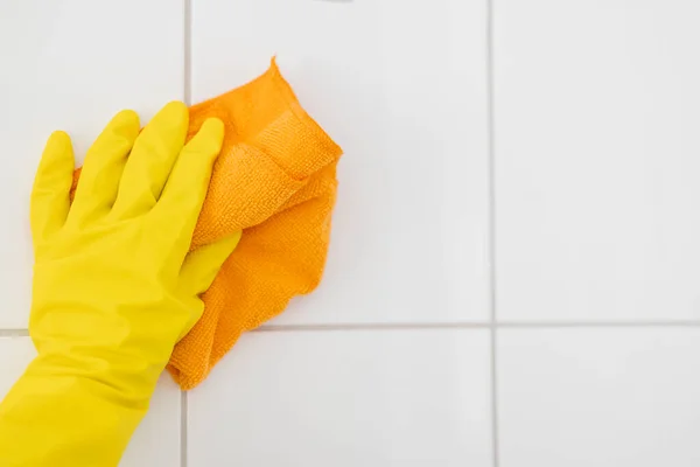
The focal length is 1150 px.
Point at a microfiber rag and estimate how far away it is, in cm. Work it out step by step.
Position in the image: (265, 210)
Opposite edges: (195, 385), (279, 70)
Apparent span = √((279 − 195)² + (385 − 70)²) = 326 px
Real span ≈ 21.5 cm
Distance = focal length × real span ÷ apparent span = 1150 × 21.5 ÷ 326 = 75.8 cm
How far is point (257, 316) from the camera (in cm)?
76.6
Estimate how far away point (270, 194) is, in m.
0.734
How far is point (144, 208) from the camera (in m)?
0.736
